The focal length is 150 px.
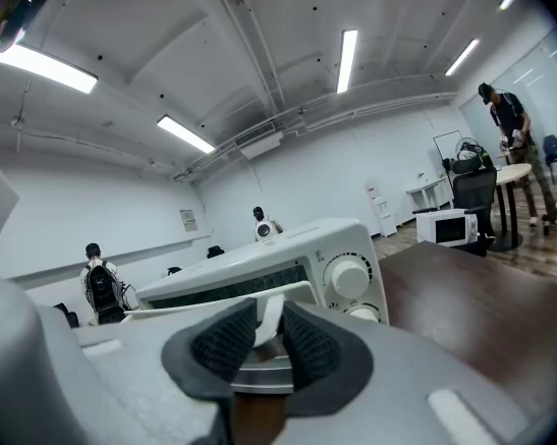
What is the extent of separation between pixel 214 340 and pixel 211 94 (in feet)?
10.47

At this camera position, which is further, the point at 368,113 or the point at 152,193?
the point at 368,113

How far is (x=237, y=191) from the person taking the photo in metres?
3.96

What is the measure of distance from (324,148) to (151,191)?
13.236 feet

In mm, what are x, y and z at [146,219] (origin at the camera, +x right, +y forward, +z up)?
(-2468, 2325, 72)

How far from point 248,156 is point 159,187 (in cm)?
221.2

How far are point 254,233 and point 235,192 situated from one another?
119.6cm

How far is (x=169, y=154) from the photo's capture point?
9.100 ft

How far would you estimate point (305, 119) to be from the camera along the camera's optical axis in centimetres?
334.2

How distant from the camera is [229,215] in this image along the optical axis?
13.237ft

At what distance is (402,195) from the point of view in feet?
10.42

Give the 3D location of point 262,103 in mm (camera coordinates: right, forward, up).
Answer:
(-307, 2706, 2445)

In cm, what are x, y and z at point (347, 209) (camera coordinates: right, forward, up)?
(161.9, 345.3, 31.3)

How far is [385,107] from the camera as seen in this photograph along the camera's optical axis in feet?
9.60

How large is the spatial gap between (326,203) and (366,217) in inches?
39.46

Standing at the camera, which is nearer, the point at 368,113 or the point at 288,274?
the point at 288,274

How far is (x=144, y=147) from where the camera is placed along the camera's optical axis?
2158 millimetres

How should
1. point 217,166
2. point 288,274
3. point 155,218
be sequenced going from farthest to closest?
point 217,166 > point 155,218 > point 288,274

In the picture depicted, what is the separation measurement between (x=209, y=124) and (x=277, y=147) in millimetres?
1716

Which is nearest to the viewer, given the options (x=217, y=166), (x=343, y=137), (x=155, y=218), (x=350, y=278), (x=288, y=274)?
(x=350, y=278)

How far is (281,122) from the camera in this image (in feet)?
10.32

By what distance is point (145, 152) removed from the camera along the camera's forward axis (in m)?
2.17
